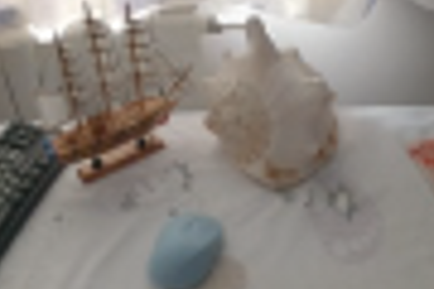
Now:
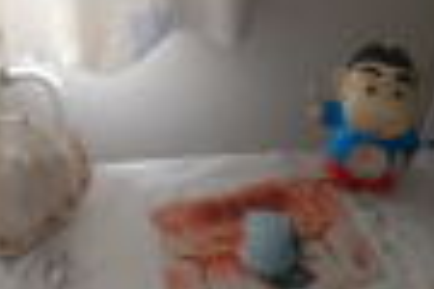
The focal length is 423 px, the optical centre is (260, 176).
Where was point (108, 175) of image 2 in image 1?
[352, 117]
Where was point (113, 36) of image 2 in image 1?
out of view
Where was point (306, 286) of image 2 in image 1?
out of view
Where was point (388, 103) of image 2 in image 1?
out of view
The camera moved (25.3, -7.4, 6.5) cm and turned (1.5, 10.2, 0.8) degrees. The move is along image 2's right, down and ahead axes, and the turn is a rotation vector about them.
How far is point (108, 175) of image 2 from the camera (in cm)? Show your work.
Same point in image 1: (352, 117)
Lens distortion: too large to triangulate
Depth: about 60.3 cm
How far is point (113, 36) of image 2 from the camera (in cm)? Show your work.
Same point in image 1: out of view, so can't triangulate
Depth: about 58.9 cm
